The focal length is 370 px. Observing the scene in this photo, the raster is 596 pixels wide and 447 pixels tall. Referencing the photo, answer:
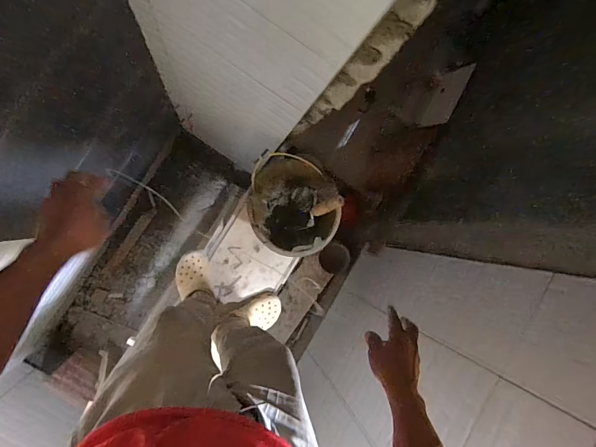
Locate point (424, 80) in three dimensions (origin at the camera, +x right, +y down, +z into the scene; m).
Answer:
(0.863, -0.985, 2.593)

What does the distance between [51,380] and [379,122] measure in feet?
8.88

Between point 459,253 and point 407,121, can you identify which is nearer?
point 459,253

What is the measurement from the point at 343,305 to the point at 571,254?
1.45 metres

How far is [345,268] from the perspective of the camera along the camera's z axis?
8.870 ft

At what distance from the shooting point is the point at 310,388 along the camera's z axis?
5.705 ft

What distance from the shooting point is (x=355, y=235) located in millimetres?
2667

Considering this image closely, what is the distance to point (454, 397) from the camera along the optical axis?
3.608 feet

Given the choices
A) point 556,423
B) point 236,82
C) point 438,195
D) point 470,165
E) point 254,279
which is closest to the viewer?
point 556,423

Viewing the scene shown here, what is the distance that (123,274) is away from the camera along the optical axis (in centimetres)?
247.1

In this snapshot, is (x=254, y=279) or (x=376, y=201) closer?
(x=254, y=279)

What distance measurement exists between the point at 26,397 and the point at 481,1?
339.6 centimetres

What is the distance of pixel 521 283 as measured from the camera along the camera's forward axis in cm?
114.8

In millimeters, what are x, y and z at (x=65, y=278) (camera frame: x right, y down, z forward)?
(-1316, 312, 2038)

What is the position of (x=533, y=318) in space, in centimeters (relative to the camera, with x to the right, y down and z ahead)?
(65.6, 26.7, 107.0)

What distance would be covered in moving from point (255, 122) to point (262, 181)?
1440mm

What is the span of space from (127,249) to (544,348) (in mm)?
2327

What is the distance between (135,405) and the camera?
45.0 centimetres

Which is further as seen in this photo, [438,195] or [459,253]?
[438,195]

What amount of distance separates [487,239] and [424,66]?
5.183ft

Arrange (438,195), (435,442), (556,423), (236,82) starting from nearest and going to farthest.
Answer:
(435,442), (556,423), (438,195), (236,82)

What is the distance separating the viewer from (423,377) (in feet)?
4.05

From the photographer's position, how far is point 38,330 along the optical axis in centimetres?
209.2
